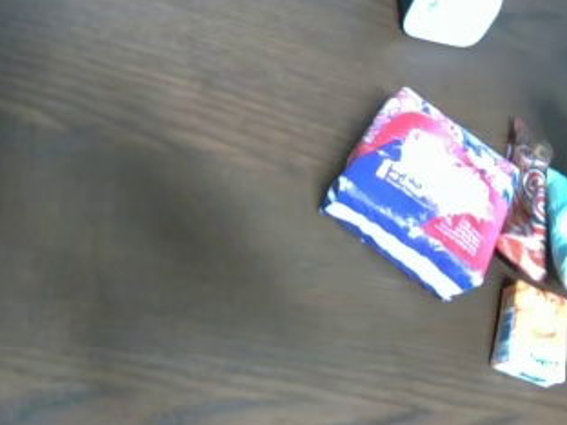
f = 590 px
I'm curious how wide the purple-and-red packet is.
Somewhere near 0.138 m.
